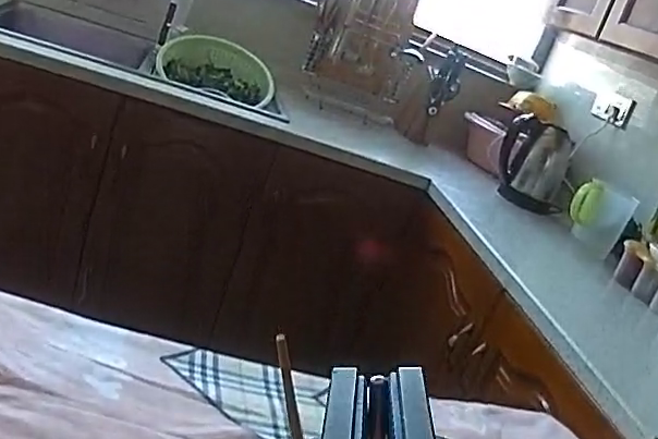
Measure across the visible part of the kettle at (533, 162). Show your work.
Actual size ≈ 20.3 cm
Edges: (499, 154), (565, 171)
Size in the image = sqrt((565 - 499)^2 + (171 - 154)^2) = 68 px
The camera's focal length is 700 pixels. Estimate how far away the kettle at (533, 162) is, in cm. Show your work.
Distance from the camera = focal length * actual size / size in the image = 700 * 20.3 / 68 = 209.0 cm
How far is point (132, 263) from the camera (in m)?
1.62
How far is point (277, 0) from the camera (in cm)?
220.5
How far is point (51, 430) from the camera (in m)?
0.50
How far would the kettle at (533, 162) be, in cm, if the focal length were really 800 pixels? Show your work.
Distance from the camera = focal length * actual size / size in the image = 800 * 20.3 / 68 = 238.8 cm
